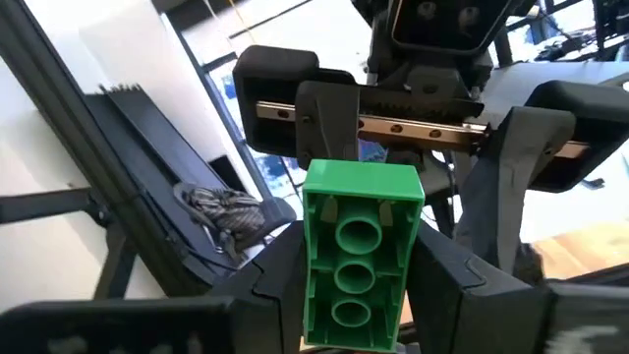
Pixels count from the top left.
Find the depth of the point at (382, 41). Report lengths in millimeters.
163 millimeters.
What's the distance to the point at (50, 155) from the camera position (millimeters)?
2326 millimeters.
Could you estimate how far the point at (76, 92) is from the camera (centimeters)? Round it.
32 centimeters.
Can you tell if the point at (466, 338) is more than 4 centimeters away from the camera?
Yep.
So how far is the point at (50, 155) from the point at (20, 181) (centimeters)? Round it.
26 centimeters.
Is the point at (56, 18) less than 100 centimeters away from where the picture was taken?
Nope.
